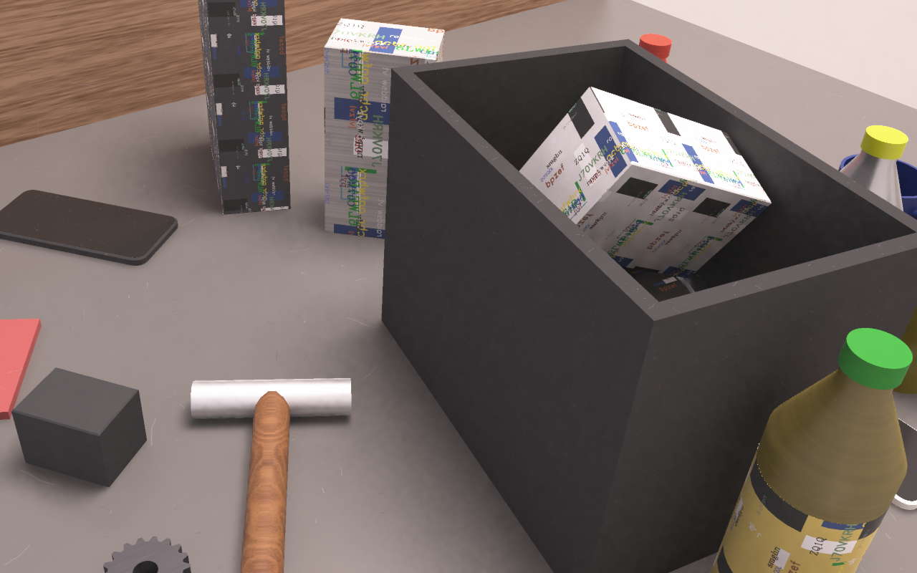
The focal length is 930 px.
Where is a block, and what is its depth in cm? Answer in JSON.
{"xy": [80, 426], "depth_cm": 57.6}
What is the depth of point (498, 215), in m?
0.539
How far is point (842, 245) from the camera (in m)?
0.558
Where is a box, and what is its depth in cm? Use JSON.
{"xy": [364, 117], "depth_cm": 79.1}
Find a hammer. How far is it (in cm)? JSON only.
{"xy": [269, 448], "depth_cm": 60.4}
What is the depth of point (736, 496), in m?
0.564
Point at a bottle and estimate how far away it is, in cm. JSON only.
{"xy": [824, 468], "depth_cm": 44.9}
